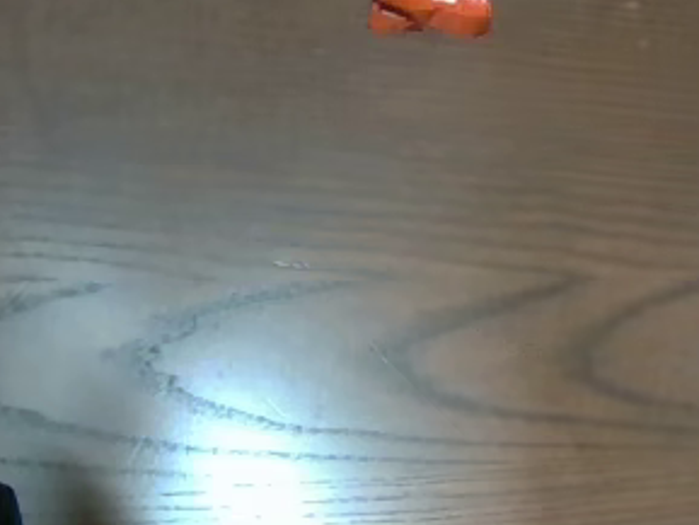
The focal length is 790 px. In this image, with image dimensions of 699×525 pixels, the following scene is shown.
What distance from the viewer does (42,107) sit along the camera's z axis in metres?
0.316

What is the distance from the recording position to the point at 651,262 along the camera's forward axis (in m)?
0.385

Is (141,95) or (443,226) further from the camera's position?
(443,226)

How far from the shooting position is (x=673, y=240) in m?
0.384

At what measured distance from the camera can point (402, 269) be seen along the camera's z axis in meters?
0.361

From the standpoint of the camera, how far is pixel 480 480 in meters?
0.397

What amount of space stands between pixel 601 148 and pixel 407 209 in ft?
0.320

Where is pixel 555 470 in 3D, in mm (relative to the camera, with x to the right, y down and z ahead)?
(107, 108, 404)

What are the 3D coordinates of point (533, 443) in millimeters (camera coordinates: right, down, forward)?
(94, 93, 397)

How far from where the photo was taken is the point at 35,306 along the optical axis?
1.099 ft

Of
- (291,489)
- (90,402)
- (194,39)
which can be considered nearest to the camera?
(194,39)

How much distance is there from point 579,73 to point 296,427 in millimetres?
209

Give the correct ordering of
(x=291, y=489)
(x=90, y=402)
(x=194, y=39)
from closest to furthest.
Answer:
(x=194, y=39) → (x=90, y=402) → (x=291, y=489)

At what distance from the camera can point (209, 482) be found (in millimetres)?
369

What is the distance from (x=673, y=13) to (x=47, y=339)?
0.316 m

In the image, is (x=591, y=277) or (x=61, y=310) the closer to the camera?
(x=61, y=310)

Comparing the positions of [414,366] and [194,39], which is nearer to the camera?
[194,39]

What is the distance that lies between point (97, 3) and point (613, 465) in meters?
0.332

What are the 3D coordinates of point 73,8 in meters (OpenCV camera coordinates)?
(-0.107, -0.099, 0.309)

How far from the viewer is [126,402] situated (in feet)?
1.158

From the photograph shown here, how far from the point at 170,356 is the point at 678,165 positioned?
0.840 ft

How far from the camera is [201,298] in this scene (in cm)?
34.7

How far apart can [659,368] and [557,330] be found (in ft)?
0.212
